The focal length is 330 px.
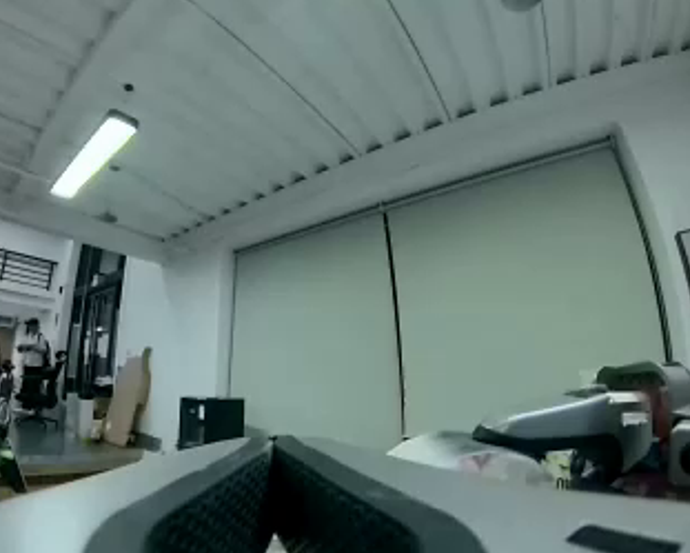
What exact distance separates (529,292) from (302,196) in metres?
2.005

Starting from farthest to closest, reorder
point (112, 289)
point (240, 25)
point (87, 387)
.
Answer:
point (112, 289) → point (87, 387) → point (240, 25)

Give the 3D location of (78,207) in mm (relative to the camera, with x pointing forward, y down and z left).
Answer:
(2899, -784, 2883)

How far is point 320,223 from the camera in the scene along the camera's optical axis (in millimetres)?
3235

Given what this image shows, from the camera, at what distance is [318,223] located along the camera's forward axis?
3230mm

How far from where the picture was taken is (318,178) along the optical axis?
116.65 inches

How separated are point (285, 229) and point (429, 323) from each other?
5.479 ft

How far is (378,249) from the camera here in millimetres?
2905

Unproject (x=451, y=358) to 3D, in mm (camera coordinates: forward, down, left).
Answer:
(2444, 594, -789)

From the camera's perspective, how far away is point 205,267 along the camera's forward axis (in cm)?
368.1

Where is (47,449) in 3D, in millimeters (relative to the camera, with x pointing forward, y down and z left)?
(2569, 2015, 3232)

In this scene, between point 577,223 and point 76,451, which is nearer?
point 577,223

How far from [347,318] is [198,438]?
160.7 cm

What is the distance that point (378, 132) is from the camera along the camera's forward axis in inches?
98.64

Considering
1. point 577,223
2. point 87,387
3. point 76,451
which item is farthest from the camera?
point 87,387

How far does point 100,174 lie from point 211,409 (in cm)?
234.2

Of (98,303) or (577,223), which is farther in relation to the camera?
(98,303)

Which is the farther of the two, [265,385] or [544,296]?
[265,385]

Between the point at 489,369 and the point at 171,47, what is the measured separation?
2863mm

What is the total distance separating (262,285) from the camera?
3.436m

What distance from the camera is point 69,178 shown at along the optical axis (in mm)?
1874

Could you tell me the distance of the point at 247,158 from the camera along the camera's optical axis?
102.72 inches

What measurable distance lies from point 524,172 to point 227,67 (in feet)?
7.327
